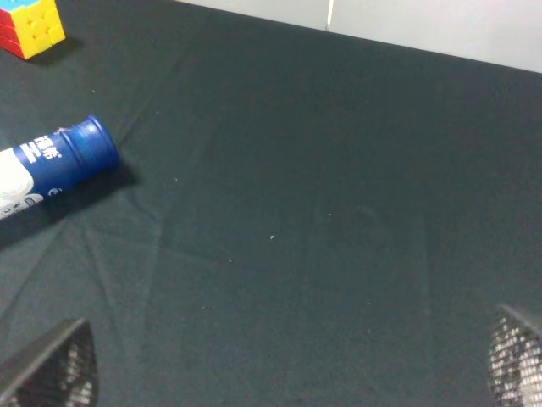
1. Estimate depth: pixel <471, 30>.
About 61.1 centimetres
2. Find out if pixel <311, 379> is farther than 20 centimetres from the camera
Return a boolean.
True
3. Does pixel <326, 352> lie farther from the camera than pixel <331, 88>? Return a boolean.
False
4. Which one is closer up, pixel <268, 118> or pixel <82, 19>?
Pixel <268, 118>
